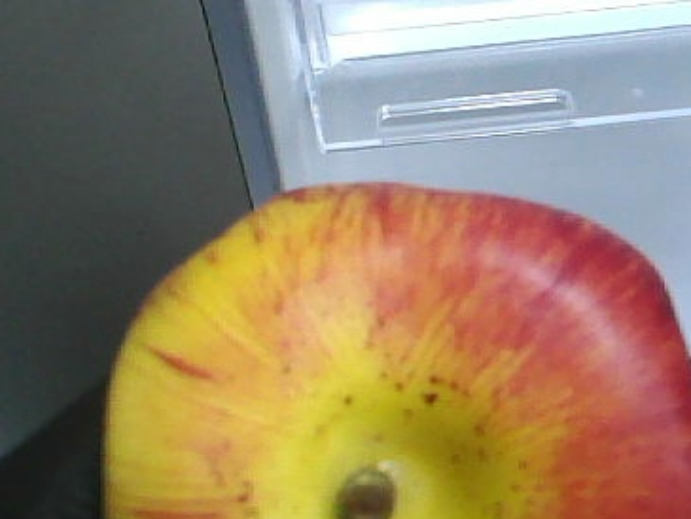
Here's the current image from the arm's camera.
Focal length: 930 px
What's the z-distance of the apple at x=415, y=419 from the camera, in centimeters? Close to 9.0 centimeters.
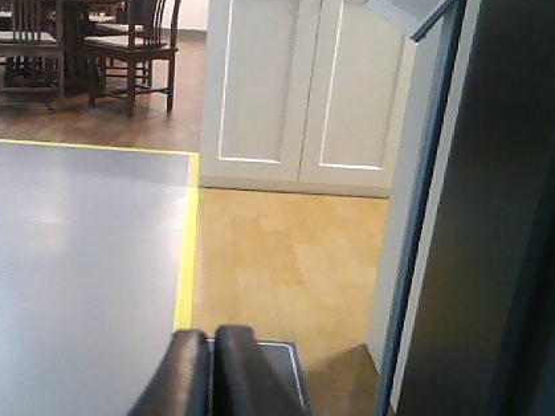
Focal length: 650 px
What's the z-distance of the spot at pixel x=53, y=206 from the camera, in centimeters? Close to 277.6 centimeters.
